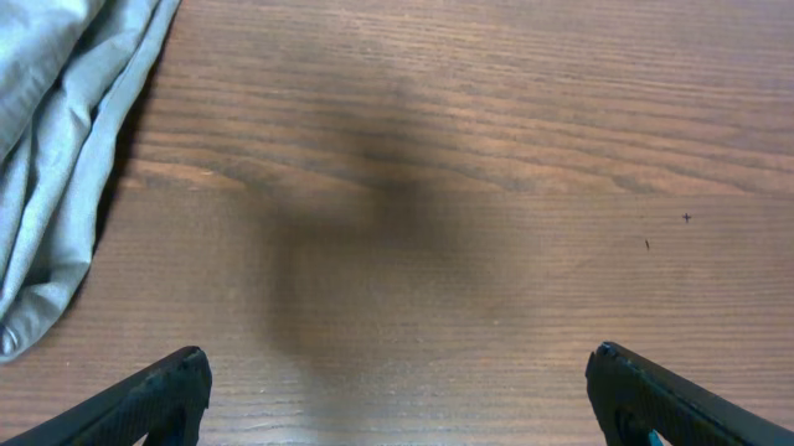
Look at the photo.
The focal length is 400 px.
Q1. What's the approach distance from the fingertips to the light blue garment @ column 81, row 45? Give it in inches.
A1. 6.8

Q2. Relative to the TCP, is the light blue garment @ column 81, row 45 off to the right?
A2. no

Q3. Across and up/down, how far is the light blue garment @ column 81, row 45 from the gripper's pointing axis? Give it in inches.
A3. 7.0 left, then 2.5 up

